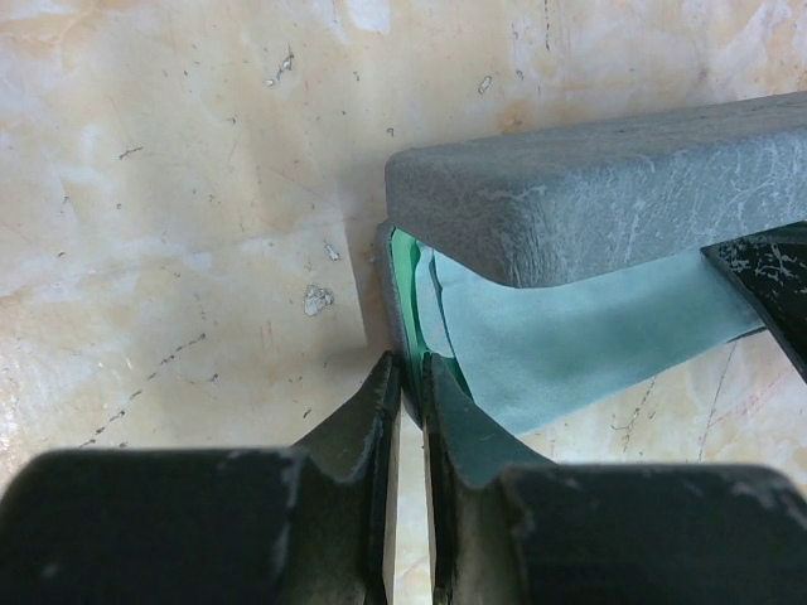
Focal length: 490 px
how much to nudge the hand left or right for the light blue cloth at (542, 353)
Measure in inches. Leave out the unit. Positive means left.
-1.6
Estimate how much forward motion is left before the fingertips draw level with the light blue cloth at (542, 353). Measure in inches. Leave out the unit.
0.3
